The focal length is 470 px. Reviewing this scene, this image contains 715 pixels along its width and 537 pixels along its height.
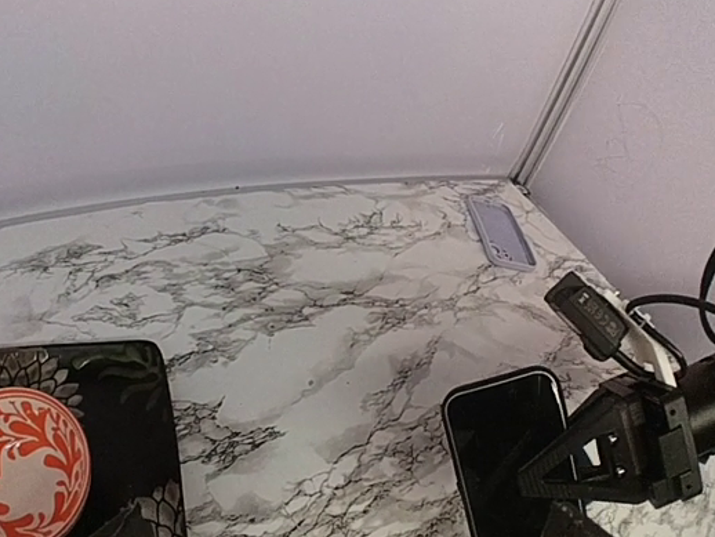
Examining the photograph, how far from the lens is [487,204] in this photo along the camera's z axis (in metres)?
0.71

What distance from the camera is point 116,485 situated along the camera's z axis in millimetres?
270

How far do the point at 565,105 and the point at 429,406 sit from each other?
24.65 inches

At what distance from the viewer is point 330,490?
32.4cm

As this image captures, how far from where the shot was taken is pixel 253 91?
521 millimetres

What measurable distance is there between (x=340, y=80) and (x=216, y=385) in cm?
40.3

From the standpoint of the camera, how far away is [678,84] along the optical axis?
22.47 inches

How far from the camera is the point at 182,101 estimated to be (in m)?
0.49

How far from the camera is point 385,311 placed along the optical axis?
1.583 feet

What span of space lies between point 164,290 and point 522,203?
1.935 ft

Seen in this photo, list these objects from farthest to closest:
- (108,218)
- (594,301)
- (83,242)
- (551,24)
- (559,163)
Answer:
1. (559,163)
2. (551,24)
3. (108,218)
4. (83,242)
5. (594,301)

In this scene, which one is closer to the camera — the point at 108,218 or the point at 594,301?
the point at 594,301

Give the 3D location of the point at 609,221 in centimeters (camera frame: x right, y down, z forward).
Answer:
(43.4, -8.6, 72.4)

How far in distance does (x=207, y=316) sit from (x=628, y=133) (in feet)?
2.28

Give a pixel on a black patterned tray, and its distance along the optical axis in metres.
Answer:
(142, 414), 0.312 metres

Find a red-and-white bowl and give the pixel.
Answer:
(10, 470)

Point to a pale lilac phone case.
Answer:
(500, 231)

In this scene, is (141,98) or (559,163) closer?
(141,98)

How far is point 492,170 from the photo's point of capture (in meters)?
0.82

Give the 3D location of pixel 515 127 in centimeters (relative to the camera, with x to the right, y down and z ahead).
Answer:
(27.9, -25.1, 77.1)
